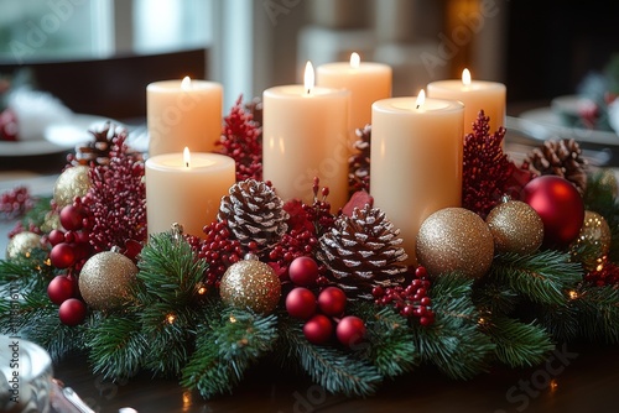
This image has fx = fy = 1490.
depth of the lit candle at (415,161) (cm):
119
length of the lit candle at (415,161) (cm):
14
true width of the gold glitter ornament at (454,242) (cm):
6
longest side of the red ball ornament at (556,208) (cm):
6
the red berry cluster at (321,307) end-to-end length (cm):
8
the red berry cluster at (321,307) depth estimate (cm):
111
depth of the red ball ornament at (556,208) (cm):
122
